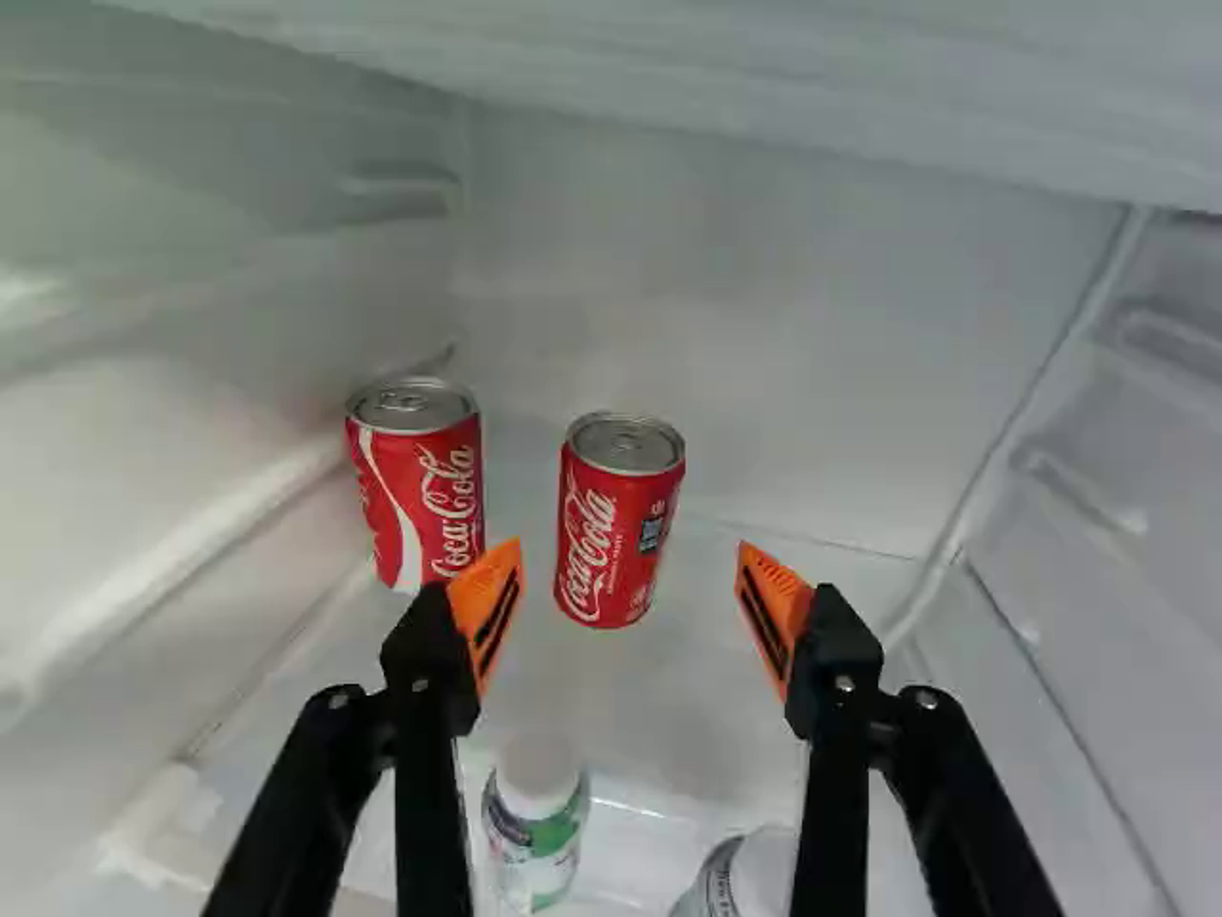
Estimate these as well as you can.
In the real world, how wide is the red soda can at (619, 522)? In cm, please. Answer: Roughly 5.3 centimeters.
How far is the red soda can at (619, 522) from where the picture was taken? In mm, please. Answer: Roughly 208 millimeters.
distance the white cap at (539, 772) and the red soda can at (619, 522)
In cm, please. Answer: Roughly 12.7 centimeters.
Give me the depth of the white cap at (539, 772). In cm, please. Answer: Roughly 21.6 centimeters.
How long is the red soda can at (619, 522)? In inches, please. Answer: Roughly 4.5 inches.
